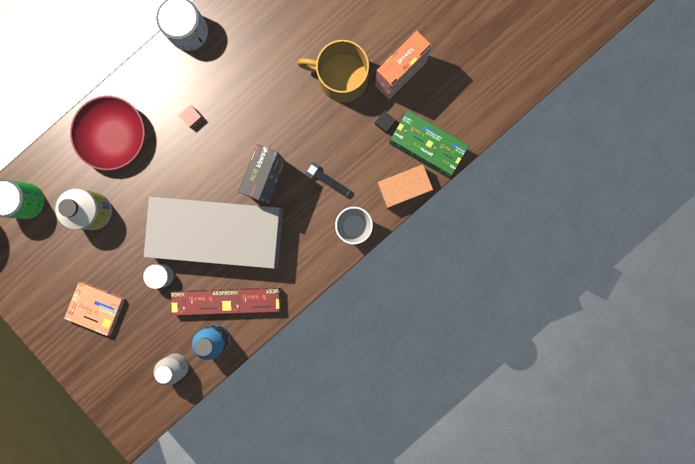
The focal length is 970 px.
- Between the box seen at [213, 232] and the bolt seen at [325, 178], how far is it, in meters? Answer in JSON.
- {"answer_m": 0.23}
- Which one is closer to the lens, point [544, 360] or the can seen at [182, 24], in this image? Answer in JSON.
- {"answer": "can seen at [182, 24]"}
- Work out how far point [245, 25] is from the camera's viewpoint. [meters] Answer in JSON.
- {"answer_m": 1.79}
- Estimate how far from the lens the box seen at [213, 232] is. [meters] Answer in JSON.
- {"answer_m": 1.70}
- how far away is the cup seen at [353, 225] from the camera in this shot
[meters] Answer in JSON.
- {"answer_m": 1.78}
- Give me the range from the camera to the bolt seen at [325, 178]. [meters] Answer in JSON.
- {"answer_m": 1.77}
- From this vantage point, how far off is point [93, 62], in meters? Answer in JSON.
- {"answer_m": 2.63}
